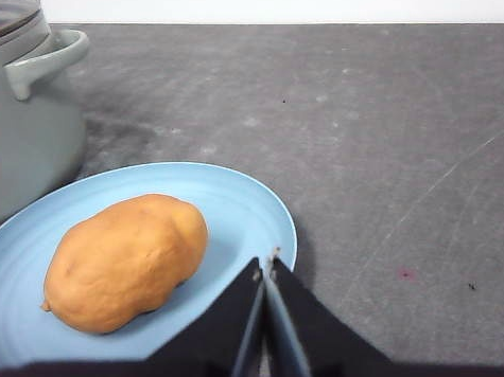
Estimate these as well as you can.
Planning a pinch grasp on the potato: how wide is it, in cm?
6.2 cm
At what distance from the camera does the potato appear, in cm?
24.8 cm
